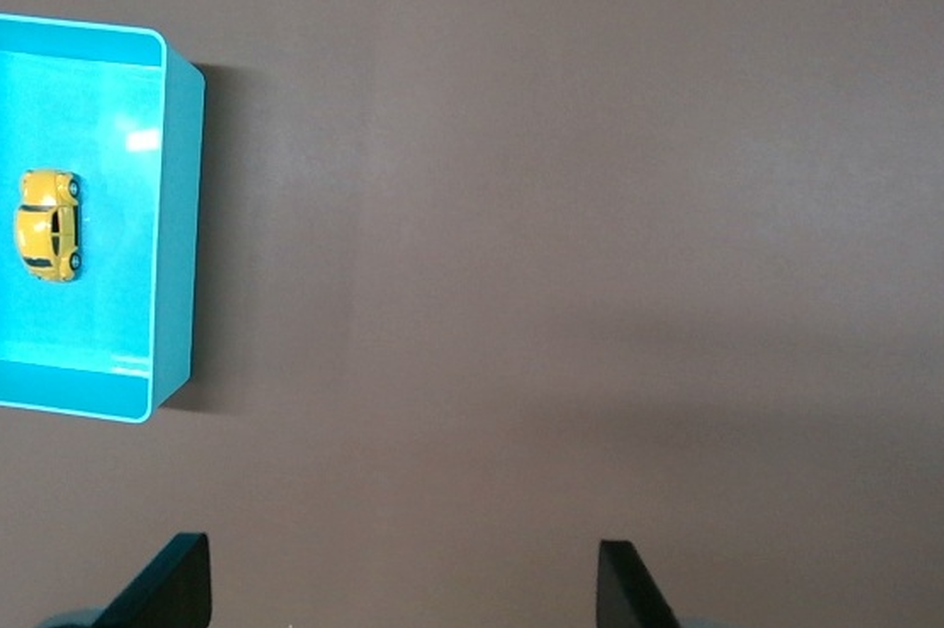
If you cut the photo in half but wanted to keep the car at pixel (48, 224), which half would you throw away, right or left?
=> Right
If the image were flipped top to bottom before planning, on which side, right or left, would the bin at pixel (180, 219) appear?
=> Left
